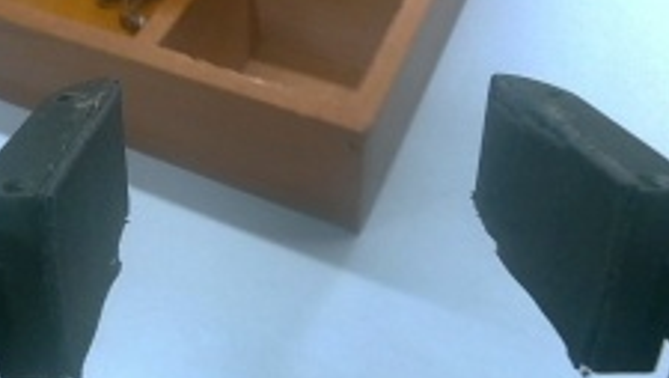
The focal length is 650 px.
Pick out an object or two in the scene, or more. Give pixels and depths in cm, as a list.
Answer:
- wooden box (283, 120): 16.2 cm

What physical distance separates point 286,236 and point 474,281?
54mm

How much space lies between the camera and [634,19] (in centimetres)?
24.2

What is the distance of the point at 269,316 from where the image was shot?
18.2 centimetres

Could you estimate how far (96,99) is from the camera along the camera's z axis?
0.295ft

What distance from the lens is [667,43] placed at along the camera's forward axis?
0.236 meters

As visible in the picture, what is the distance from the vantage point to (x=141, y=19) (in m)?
0.236

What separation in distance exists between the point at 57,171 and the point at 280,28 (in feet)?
0.519

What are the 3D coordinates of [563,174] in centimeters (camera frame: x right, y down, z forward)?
(2.9, -0.2, 8.7)

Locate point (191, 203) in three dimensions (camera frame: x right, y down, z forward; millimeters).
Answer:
(-45, 5, 201)

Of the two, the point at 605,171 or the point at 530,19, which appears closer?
the point at 605,171

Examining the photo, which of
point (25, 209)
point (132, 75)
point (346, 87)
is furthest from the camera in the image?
point (346, 87)

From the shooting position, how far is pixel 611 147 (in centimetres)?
8.4

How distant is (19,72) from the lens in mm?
199

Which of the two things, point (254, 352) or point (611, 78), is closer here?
point (254, 352)

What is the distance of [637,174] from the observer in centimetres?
7.8

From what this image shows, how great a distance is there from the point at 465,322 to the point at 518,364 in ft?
0.053
